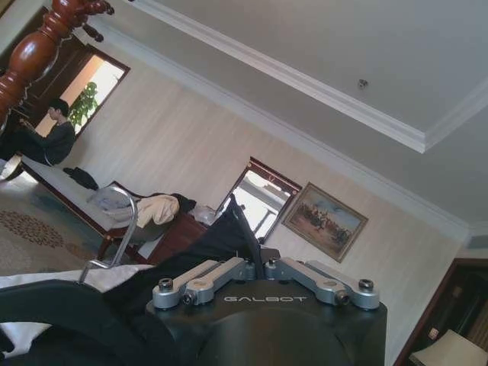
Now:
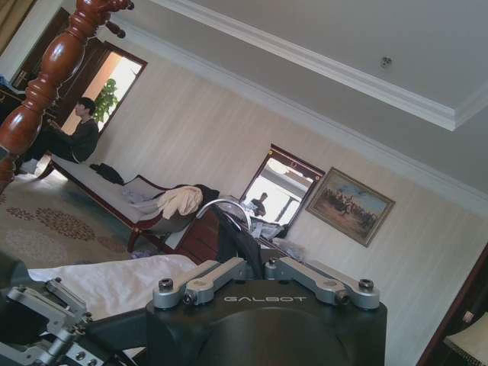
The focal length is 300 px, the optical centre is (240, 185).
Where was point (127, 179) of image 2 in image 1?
[102, 185]
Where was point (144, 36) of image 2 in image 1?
[129, 42]
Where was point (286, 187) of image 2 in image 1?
[264, 200]
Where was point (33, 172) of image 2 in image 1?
[0, 173]
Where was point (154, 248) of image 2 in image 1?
[126, 258]
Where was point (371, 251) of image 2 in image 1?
[344, 267]
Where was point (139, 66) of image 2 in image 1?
[121, 72]
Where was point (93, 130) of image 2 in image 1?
[69, 133]
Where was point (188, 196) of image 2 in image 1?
[164, 205]
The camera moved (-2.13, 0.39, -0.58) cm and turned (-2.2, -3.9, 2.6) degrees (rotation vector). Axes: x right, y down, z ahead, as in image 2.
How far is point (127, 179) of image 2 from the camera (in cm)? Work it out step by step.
In image 1: (102, 185)
Lens distortion: small
Corrected for the turn = (102, 185) rotated by (2.2, 3.9, -2.6) degrees = (126, 179)
Parallax in x = 126 - 127 = -1 px, too small to triangulate
Estimated depth ~ 425.5 cm
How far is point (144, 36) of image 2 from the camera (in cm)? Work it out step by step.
In image 1: (129, 42)
Lens distortion: small
Corrected for the turn = (129, 42) rotated by (2.2, 3.9, -2.6) degrees = (143, 36)
Parallax in x = 143 - 144 = -1 px, too small to triangulate
Estimated depth ~ 466.8 cm
